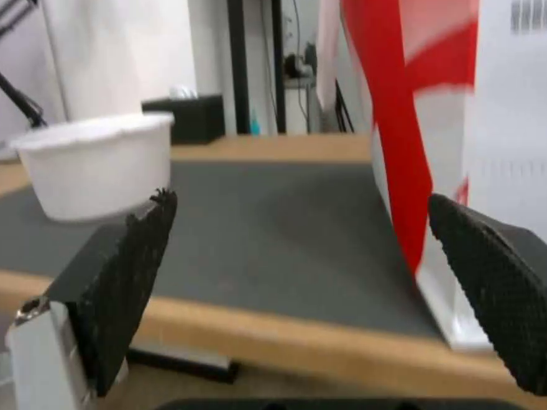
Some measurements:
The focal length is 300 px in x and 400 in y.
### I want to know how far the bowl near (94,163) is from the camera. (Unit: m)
Its depth is about 0.425 m.

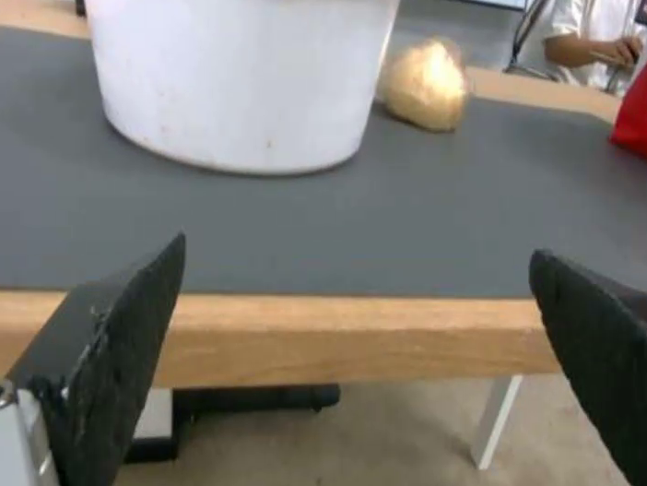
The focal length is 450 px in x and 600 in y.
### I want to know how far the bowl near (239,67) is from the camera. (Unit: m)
Its depth is about 0.255 m.

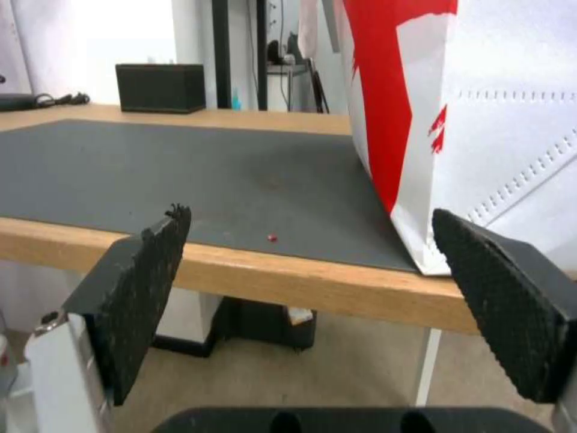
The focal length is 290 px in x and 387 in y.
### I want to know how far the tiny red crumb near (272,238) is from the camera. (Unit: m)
Its depth is about 0.276 m.

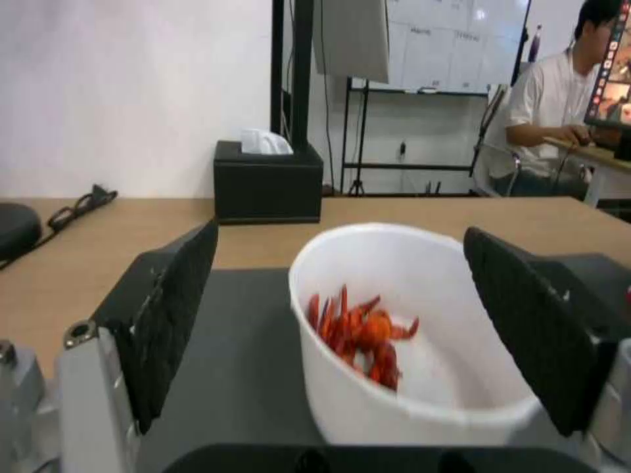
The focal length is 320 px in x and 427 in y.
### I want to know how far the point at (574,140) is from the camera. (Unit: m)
Its depth is about 1.592 m.

